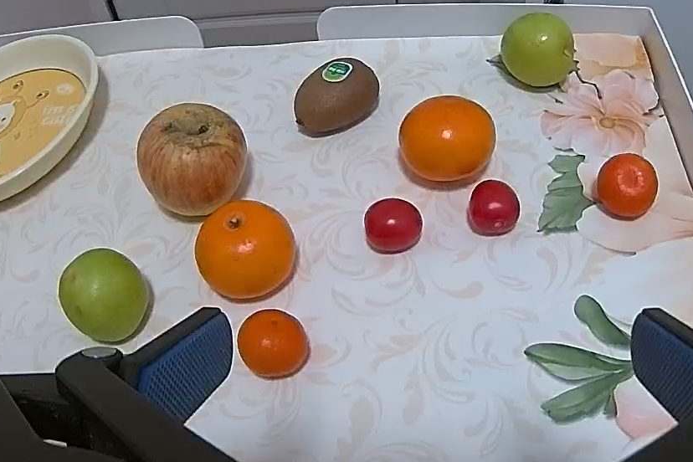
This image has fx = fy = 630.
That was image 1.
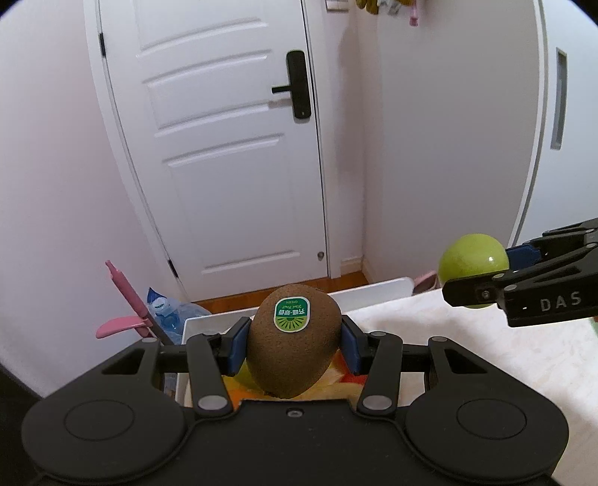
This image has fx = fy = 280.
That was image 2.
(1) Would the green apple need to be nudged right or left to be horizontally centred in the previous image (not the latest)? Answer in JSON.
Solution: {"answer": "right"}
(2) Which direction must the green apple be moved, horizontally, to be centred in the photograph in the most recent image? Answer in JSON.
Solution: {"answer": "left"}
